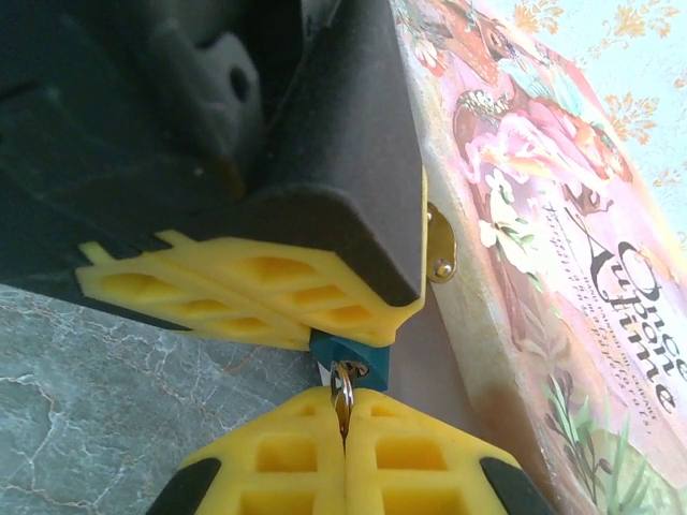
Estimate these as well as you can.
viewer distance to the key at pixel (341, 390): 0.089 meters
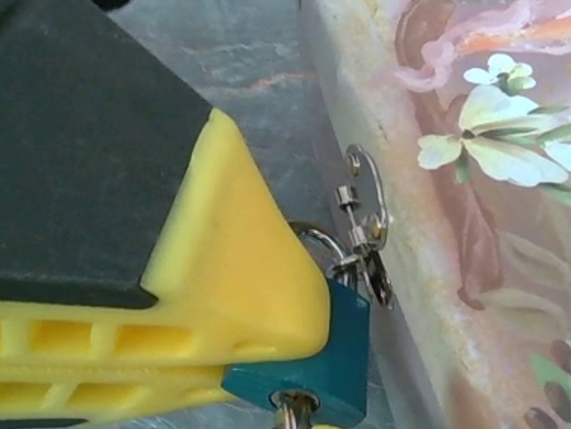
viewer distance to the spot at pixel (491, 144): 0.107 meters
